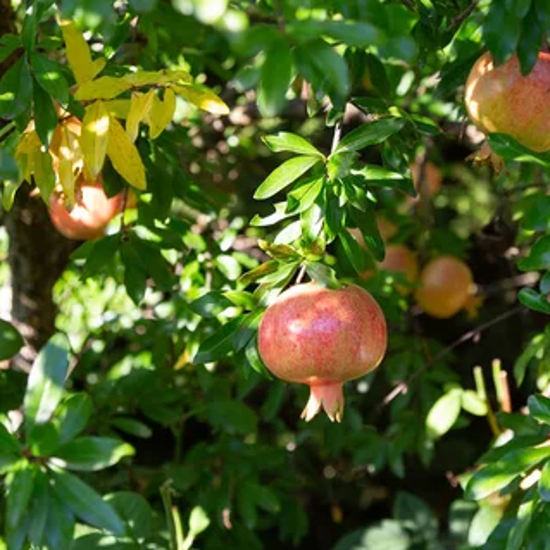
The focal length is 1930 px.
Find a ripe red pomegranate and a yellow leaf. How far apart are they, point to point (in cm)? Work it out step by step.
Ripe red pomegranate: at (323, 342), depth ≈ 122.8 cm
Yellow leaf: at (95, 138), depth ≈ 127.4 cm
Offset across the image ≈ 20.2 cm
Depth offset = 127.4 - 122.8 = 4.6 cm
Distance = sqrt(offset across the image^2 + depth offset^2) = sqrt(20.2^2 + 4.6^2) = 20.7 cm
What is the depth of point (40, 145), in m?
1.298
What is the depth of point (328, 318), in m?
1.230
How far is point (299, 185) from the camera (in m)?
1.277
